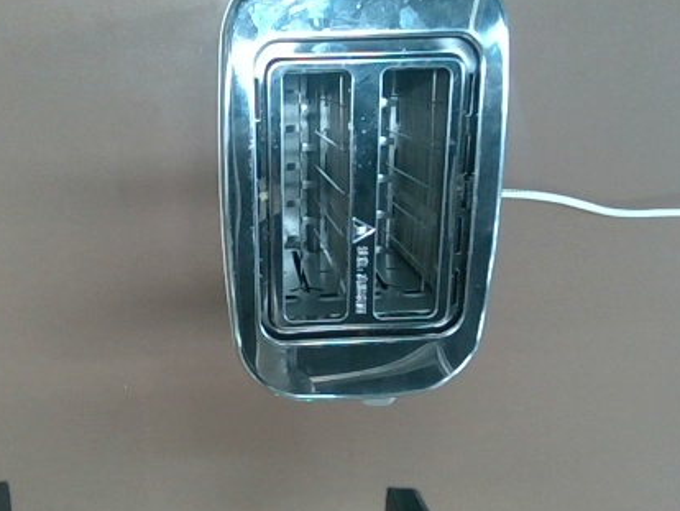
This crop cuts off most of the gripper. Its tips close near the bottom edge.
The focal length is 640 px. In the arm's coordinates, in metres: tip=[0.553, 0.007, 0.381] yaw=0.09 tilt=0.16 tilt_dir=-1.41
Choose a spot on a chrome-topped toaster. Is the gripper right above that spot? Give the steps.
Chrome-topped toaster: pixel (367, 168)
Going straight down, the gripper lands at: (222, 217)
Gap right in the picture: about 0.082 m
Gap up in the picture: about 0.061 m
Picture right, in the arm's axes = (cos(yaw), sin(yaw)) = (cos(0.09), sin(0.09)) = (0.996, 0.090)
Picture up, in the arm's axes = (-sin(yaw), cos(yaw)) = (-0.090, 0.996)
Move = gap right * picture right + gap up * picture up = 0.082 * (0.996, 0.090) + 0.061 * (-0.090, 0.996) = (0.076, 0.068) m
Target = tip + move = (0.553, 0.007) + (0.076, 0.068) = (0.629, 0.075) m
Length of the move = sqrt(0.076^2 + 0.068^2) = 0.102 m
Lined up (within 0.02 m)? 0.102 >= 0.02, so no
